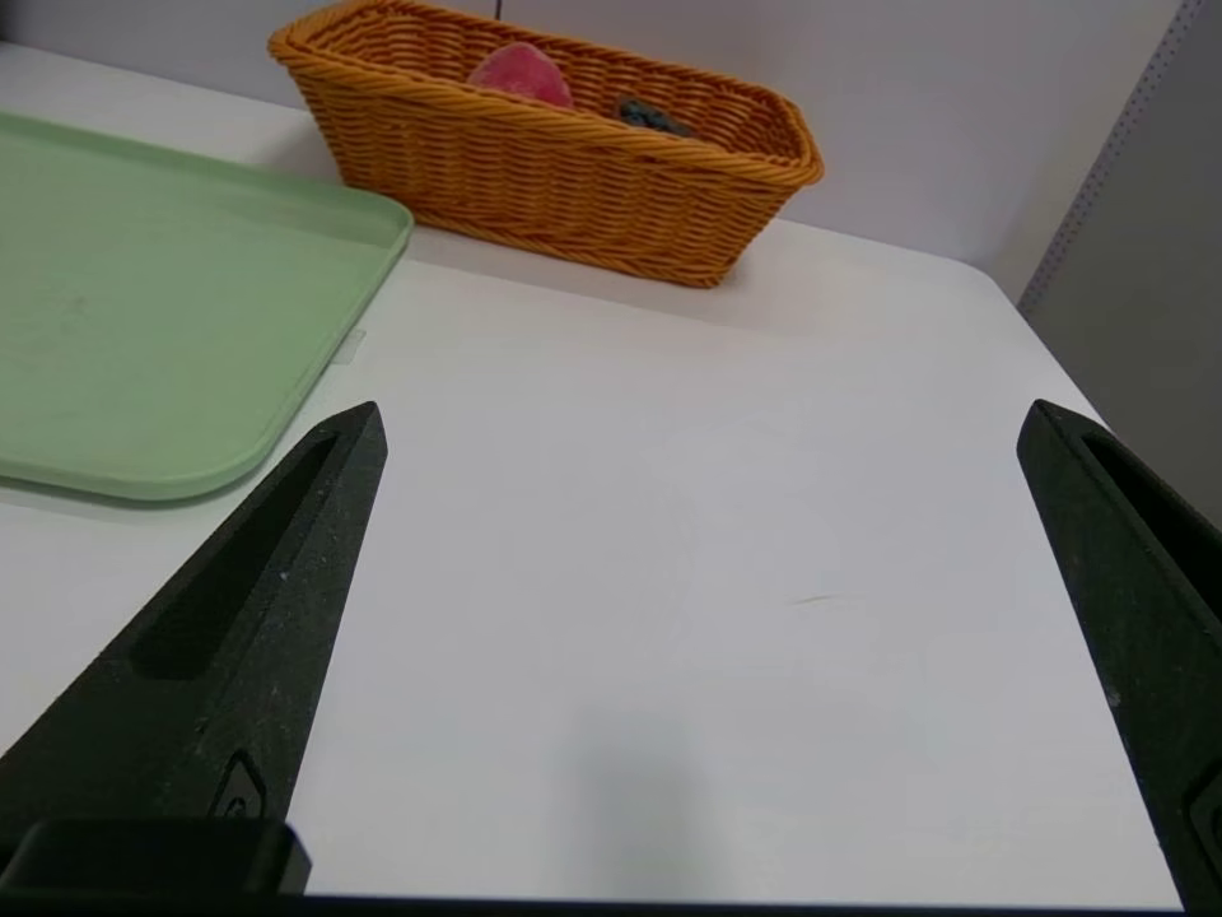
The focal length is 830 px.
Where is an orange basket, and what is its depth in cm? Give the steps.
Pixel: (511, 170)
Endpoints: (298, 84), (785, 200)
Span in pixels = sqrt((785 - 298)^2 + (200 - 84)^2) = 501 px
Physical span ≈ 25.3 cm
Depth = focal length * physical span / span in pixels = 830 * 25.3 / 501 = 41.9 cm
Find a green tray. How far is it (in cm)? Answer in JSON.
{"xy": [87, 291], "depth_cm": 33.9}
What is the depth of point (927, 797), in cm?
23.6
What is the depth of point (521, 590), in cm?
26.6
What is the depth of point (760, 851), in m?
0.212
